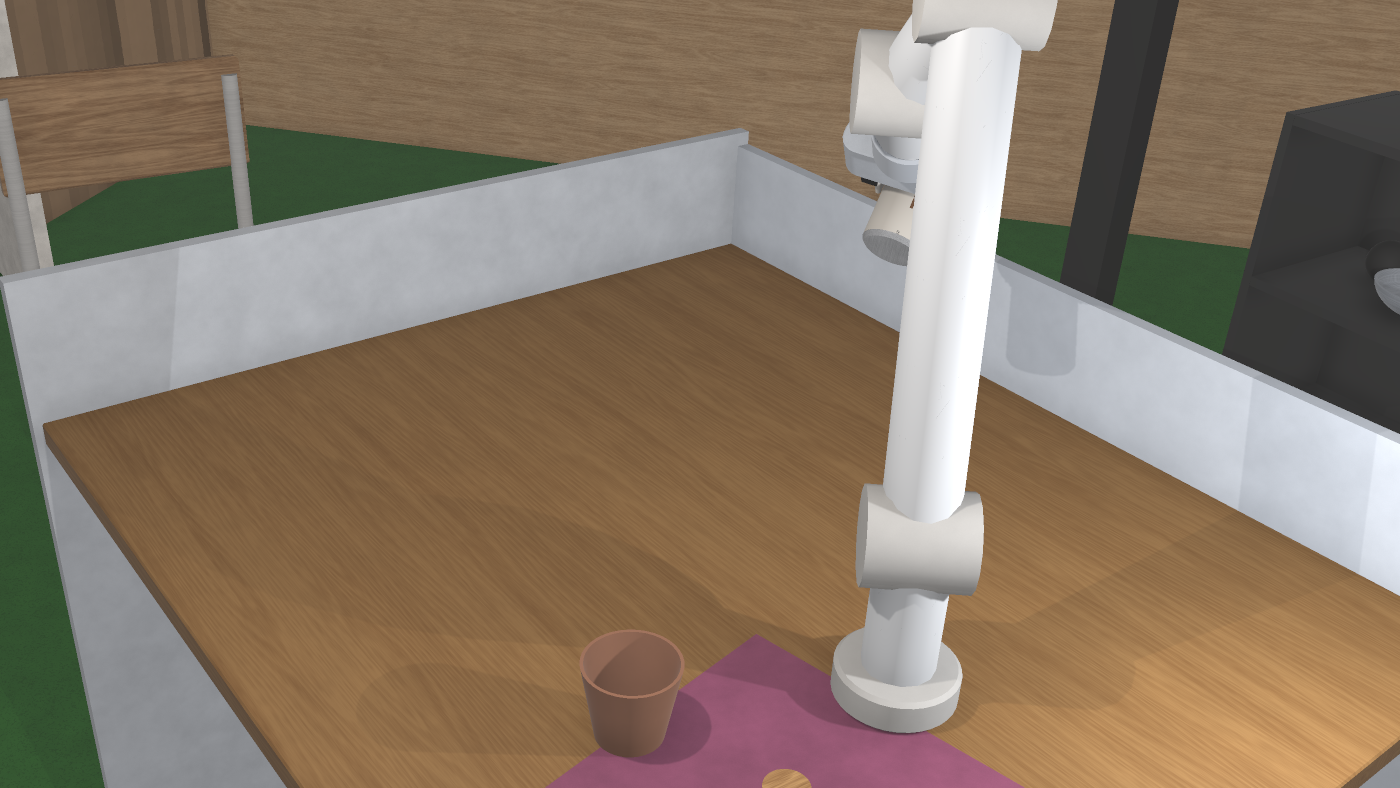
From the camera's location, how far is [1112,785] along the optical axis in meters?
1.173

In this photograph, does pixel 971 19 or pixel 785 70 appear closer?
pixel 971 19

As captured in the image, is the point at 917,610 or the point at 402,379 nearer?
the point at 917,610

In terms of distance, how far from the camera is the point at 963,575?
1142 mm

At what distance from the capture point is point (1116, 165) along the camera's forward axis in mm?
2961

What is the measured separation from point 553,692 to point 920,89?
24.15 inches

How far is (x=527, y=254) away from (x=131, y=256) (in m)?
0.540

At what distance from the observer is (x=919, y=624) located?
1.183m

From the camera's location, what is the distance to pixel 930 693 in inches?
47.63

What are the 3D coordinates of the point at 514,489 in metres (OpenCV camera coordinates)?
(-0.205, 0.105, 1.523)

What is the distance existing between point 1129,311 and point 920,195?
2.871m

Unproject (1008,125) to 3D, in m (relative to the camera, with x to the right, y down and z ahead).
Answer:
(0.237, -0.206, 1.058)

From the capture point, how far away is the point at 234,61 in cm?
247.5

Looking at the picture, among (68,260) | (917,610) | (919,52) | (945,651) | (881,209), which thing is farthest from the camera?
(68,260)

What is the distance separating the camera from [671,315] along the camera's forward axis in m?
1.932

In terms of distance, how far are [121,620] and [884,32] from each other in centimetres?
122.8

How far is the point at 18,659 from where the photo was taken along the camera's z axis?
7.553 ft
